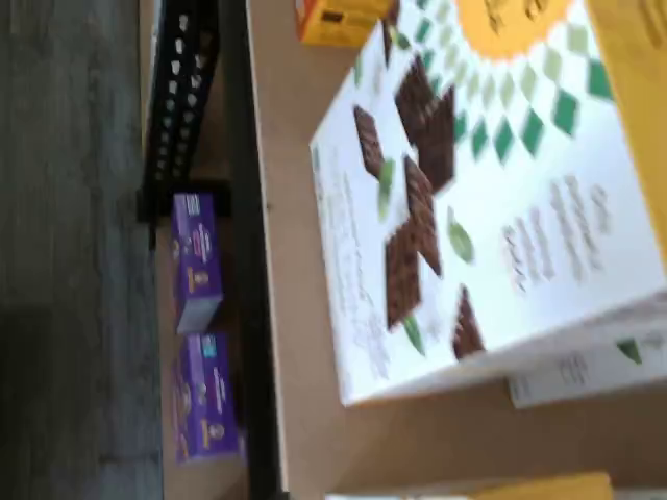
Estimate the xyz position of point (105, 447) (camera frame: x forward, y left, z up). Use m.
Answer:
(0.920, 0.344, -0.270)

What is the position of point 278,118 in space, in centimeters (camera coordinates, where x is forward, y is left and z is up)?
(34.3, 3.5, 7.8)

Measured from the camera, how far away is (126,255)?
1.027 metres

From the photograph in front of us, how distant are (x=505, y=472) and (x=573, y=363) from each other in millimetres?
71

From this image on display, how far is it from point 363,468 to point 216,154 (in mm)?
831

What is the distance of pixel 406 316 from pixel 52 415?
837 mm

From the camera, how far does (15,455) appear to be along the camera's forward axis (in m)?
0.879

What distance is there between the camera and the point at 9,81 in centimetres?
106.6

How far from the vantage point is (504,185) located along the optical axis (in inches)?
6.79

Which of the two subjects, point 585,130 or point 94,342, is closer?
point 585,130

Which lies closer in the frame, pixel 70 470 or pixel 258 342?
pixel 258 342

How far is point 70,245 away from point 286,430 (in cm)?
82.9

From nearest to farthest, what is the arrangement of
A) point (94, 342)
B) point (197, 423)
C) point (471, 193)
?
point (471, 193) < point (197, 423) < point (94, 342)

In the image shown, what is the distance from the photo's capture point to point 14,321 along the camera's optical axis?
93.8 centimetres

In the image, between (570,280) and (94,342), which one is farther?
(94,342)

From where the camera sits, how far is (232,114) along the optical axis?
0.384 meters

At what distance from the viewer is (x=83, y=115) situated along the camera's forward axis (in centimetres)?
108.8

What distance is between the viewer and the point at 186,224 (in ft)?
2.561

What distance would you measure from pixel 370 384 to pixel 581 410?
142mm

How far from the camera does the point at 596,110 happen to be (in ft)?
0.463

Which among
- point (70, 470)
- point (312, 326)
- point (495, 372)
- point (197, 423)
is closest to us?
point (495, 372)

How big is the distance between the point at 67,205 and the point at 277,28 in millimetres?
779

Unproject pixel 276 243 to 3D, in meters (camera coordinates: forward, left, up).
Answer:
(0.317, 0.033, 0.009)
